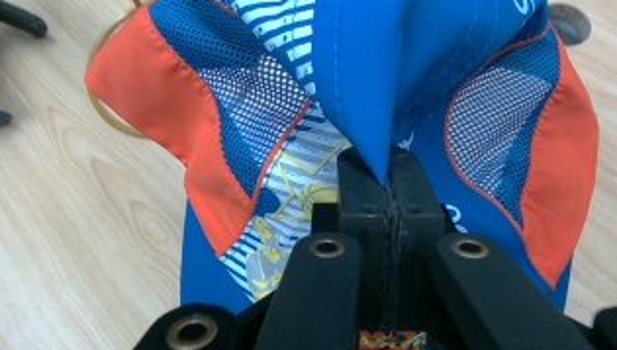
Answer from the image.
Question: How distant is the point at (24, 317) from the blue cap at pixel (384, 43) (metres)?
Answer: Estimated: 0.341m.

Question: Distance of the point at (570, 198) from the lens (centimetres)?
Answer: 13.8cm.

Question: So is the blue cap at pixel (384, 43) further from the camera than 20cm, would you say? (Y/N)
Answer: N

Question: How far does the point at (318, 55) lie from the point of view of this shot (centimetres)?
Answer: The point at (318, 55) sits about 9.5cm away.

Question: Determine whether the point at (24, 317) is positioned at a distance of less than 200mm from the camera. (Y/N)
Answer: N

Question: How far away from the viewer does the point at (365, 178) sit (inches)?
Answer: Roughly 3.7in from the viewpoint.

